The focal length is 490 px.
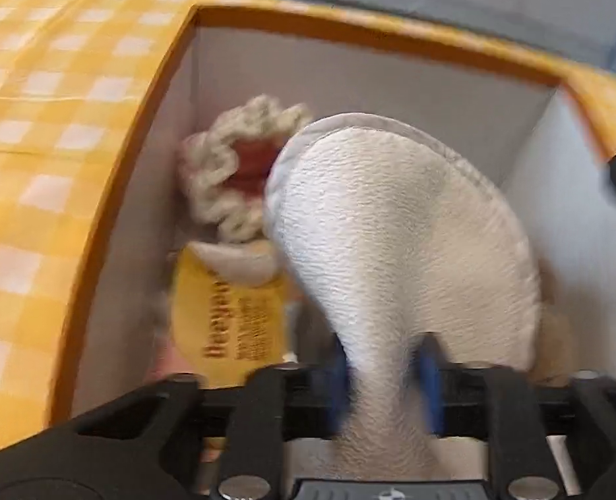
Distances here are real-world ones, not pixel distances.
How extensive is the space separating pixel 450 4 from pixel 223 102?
145.8 centimetres

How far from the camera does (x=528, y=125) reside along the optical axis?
26.4 centimetres

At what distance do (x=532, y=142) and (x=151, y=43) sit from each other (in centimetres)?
32.7

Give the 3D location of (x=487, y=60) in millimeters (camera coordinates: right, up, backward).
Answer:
(94, 102, -239)

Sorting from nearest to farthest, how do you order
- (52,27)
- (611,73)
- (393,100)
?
(393,100) → (52,27) → (611,73)

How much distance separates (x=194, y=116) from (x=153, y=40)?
19.2 cm

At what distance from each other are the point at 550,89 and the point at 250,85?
169 millimetres

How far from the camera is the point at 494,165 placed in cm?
28.9

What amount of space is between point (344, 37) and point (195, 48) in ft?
0.258

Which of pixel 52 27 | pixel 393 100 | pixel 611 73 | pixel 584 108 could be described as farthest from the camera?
pixel 611 73

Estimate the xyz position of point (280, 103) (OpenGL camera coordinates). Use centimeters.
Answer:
(-1.7, 8.1, -26.6)

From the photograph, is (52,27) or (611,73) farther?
(611,73)

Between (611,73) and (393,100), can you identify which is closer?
(393,100)

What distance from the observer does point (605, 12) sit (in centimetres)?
138.2

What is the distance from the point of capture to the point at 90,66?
1.212ft

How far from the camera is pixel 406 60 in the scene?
0.243 metres

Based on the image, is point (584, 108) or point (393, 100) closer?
point (584, 108)

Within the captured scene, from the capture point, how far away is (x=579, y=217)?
0.219m

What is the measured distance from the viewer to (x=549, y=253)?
0.801 feet

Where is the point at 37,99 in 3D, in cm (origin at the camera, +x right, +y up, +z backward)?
(-22.1, 11.5, -33.9)

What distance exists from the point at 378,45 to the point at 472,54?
5.1 cm

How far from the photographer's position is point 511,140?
0.898 ft

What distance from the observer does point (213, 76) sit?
0.255 metres
